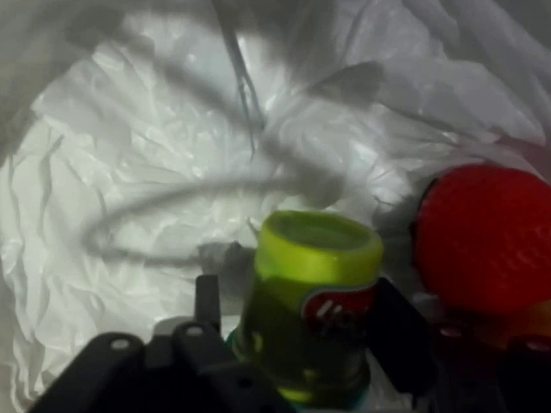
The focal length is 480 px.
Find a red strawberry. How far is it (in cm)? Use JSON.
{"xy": [504, 239], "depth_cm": 12.8}
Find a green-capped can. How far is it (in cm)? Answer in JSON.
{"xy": [293, 314], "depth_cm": 13.3}
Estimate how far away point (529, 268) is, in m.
0.13
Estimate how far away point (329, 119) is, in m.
0.15
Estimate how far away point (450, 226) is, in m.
0.14
